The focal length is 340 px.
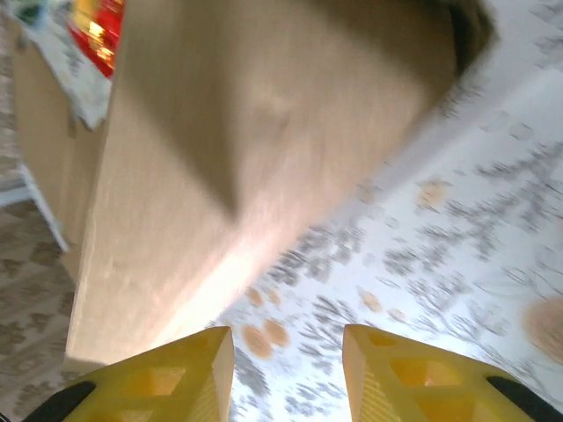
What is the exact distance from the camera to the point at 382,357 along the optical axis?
0.233 feet

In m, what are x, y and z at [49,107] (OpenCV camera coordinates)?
(-0.349, -0.154, 0.506)

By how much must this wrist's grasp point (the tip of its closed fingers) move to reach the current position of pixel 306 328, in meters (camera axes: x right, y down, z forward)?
(0.018, 0.063, 0.195)

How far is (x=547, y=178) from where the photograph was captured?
14.6 centimetres

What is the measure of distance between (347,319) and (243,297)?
11.9 centimetres

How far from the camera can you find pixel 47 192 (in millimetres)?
675

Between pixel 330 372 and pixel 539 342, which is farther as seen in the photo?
pixel 330 372

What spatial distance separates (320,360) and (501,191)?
0.661ft

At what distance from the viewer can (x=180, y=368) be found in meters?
0.070

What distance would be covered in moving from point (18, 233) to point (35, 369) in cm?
31.5

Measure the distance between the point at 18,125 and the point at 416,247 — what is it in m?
0.763

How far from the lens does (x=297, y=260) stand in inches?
10.52

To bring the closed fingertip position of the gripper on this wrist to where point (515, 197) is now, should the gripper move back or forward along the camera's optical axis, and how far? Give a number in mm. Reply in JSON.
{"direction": "forward", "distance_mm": 63}

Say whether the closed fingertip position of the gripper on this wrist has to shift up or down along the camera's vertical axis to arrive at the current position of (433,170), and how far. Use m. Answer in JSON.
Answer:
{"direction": "up", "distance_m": 0.057}

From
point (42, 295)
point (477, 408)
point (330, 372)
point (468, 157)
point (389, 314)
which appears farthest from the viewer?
point (42, 295)

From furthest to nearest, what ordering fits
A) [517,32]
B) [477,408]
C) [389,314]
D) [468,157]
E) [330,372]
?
[330,372] → [389,314] → [468,157] → [517,32] → [477,408]

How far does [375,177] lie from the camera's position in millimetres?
200

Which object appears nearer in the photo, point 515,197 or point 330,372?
point 515,197

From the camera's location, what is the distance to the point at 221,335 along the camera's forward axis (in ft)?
0.272

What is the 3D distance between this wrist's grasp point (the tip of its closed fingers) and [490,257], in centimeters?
13.1

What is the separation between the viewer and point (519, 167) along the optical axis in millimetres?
152

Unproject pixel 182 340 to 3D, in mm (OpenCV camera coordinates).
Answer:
(-24, 31, 81)

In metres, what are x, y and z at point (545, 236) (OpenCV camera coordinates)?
(0.119, 0.012, 0.154)

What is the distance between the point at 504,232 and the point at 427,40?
0.321 feet

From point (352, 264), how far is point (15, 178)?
3.010 ft

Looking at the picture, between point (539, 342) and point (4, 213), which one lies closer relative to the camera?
point (539, 342)

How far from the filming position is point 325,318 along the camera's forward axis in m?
0.269
